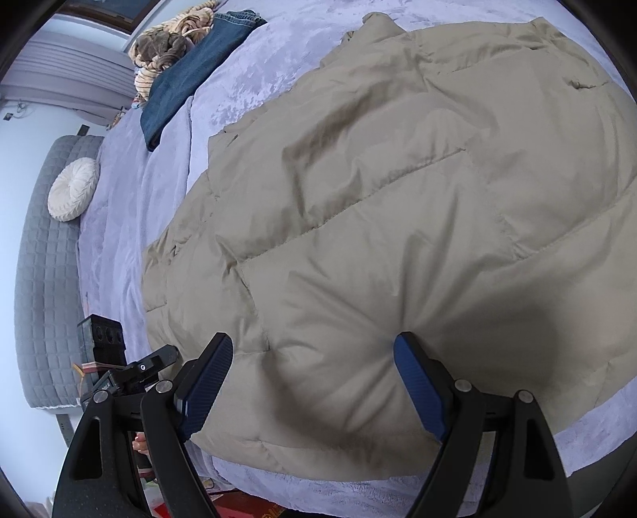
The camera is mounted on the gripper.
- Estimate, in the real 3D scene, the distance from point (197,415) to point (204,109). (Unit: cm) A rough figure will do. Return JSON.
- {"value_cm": 49}
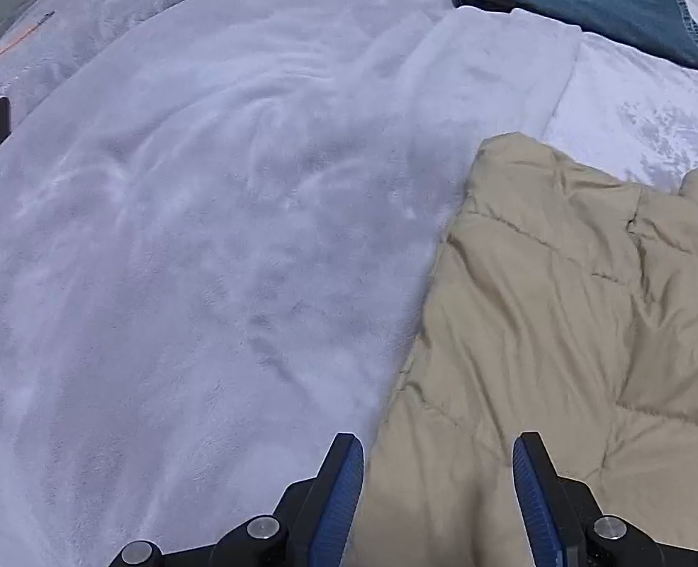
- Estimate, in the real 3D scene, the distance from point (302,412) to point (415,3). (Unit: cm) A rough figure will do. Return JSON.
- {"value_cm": 47}
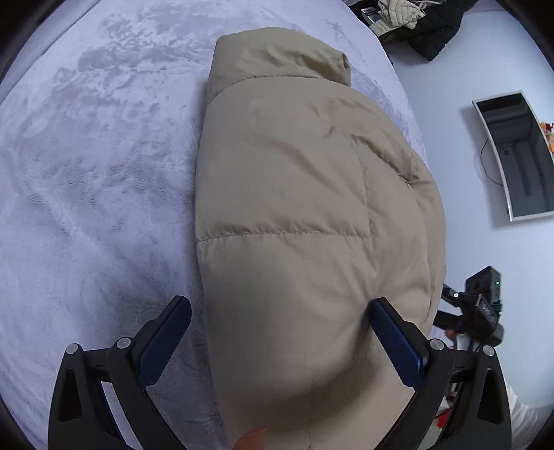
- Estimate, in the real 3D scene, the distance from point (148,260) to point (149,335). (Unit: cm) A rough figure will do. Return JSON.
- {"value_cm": 7}
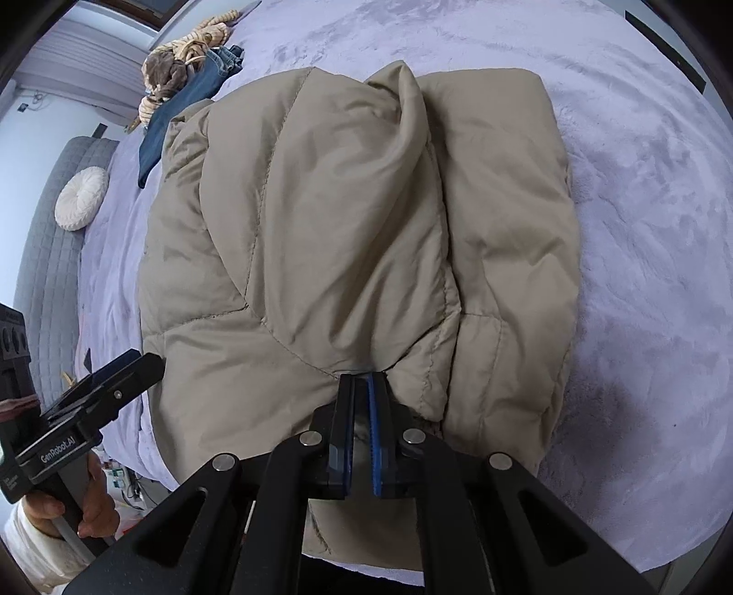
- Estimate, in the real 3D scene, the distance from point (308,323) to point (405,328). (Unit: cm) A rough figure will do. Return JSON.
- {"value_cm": 4}
